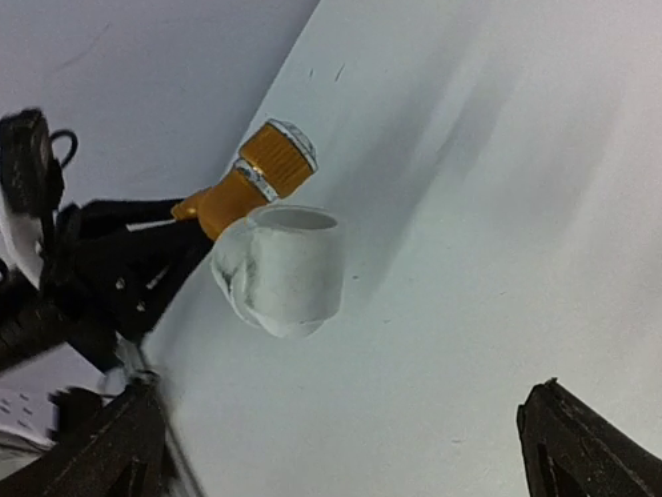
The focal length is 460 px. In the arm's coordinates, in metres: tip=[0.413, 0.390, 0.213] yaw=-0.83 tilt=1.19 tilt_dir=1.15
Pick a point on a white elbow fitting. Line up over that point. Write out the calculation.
White elbow fitting: pixel (284, 265)
Where the gripper would land: (595, 406)
Gap right in the image ≈ -0.052 m
Gap up in the image ≈ 0.057 m
Image right, in the arm's axes = (cos(yaw), sin(yaw)) = (cos(-0.83), sin(-0.83)) = (0.675, -0.738)
Image up, in the arm's axes = (-sin(yaw), cos(yaw)) = (0.738, 0.675)
Move = gap right × image right + gap up × image up = -0.052 × (0.675, -0.738) + 0.057 × (0.738, 0.675) = (0.007, 0.077) m
Target = tip + move = (0.413, 0.390) + (0.007, 0.077) = (0.420, 0.467) m
Distance to move = √(0.007² + 0.077²) = 0.077 m
Lined up before moving (within 0.02 m)? 0.077 ≥ 0.02, so no
